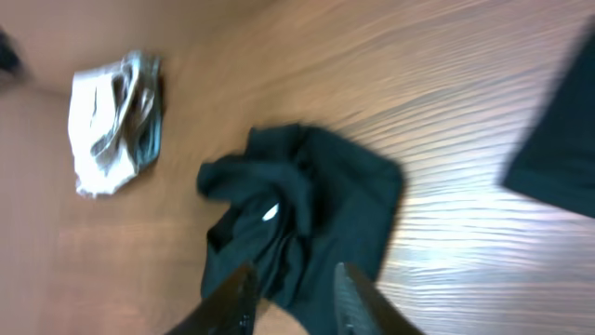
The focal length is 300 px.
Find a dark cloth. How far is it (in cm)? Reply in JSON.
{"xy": [321, 171], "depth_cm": 38.7}
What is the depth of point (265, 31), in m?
0.532
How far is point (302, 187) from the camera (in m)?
0.312
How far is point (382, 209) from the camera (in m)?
0.334
